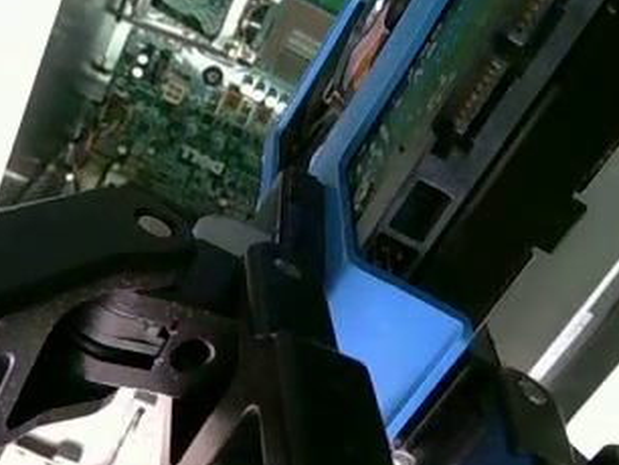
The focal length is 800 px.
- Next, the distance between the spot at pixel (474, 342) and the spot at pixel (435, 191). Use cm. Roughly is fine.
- about 3 cm
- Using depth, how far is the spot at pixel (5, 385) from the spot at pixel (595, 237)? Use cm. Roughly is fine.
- about 32 cm
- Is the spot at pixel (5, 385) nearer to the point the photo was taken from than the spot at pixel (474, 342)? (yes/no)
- yes
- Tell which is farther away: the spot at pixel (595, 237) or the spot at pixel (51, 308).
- the spot at pixel (595, 237)
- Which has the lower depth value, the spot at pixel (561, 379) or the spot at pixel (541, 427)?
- the spot at pixel (541, 427)
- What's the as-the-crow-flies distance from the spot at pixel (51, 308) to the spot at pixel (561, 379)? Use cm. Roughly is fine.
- about 28 cm
